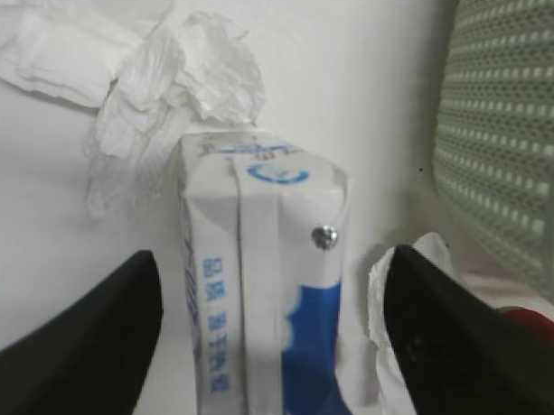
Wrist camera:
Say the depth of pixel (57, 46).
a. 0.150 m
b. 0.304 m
a.
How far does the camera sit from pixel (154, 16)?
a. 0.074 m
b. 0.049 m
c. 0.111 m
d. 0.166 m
d.
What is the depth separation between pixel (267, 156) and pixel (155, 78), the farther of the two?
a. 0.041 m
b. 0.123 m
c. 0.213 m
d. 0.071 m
a.
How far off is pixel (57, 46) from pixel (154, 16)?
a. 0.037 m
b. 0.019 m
a.
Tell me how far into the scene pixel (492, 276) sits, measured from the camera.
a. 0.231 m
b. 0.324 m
a.
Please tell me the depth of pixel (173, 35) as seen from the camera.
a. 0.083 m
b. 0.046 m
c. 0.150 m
c.
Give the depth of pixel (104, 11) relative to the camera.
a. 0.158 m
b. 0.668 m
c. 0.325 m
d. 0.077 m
a.
